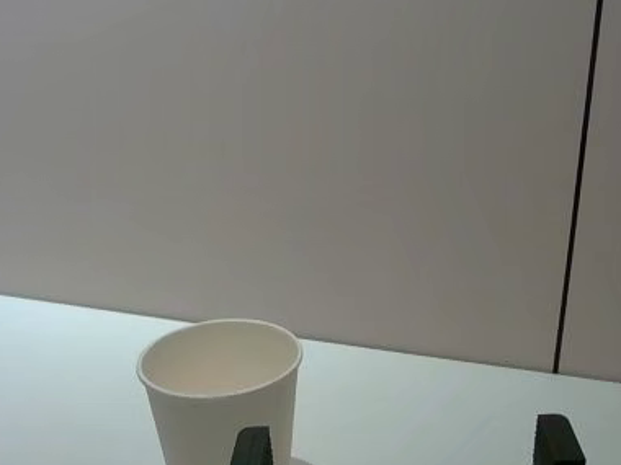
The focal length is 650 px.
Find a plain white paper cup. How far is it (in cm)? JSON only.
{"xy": [218, 377], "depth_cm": 40.3}
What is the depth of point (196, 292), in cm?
62.9
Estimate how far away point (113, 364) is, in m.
0.564
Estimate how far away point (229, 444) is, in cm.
33.8
